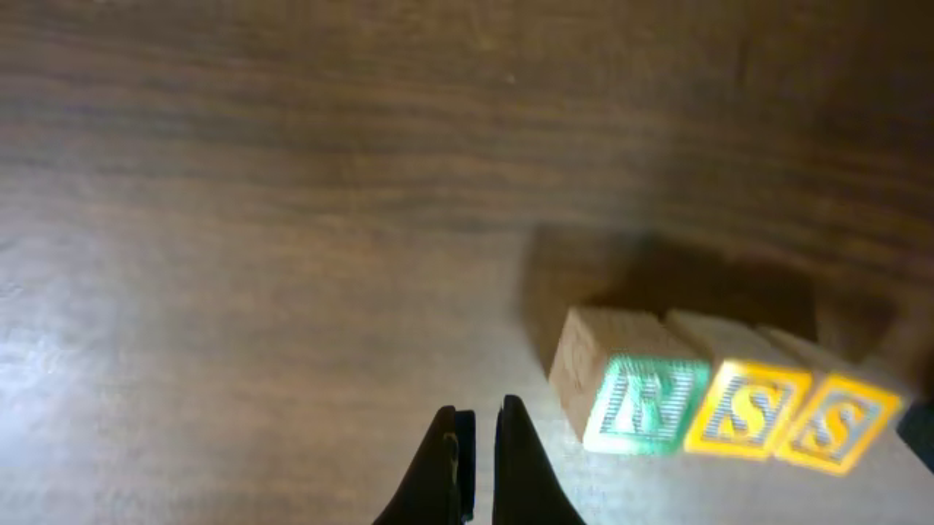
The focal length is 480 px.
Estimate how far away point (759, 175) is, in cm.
14.2
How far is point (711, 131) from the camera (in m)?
0.135
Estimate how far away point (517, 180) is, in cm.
13.3
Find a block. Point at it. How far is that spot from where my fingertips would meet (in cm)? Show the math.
Where the fingertips would meet: pixel (462, 431), depth ~ 9.5 cm
Block: pixel (631, 376), depth ~ 12.3 cm
Ahead = object depth - fingertip depth = 12.3 - 9.5 = 2.8 cm
Right of the fingertips ~ 4.3 cm
Down from the fingertips ~ -0.4 cm
Total distance = sqrt(ahead**2 + right**2 + down**2) = sqrt(2.8**2 + 4.3**2 + (-0.4)**2) = 5.1 cm
